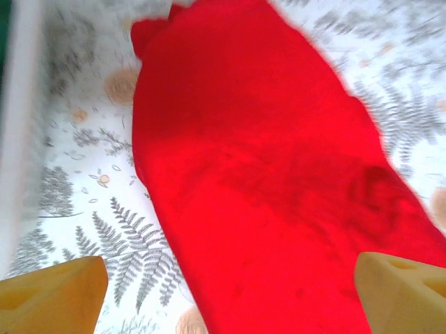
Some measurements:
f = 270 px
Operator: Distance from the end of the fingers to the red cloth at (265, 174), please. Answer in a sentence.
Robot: The straight-line distance between the gripper tips and the red cloth at (265, 174) is 0.17 m.
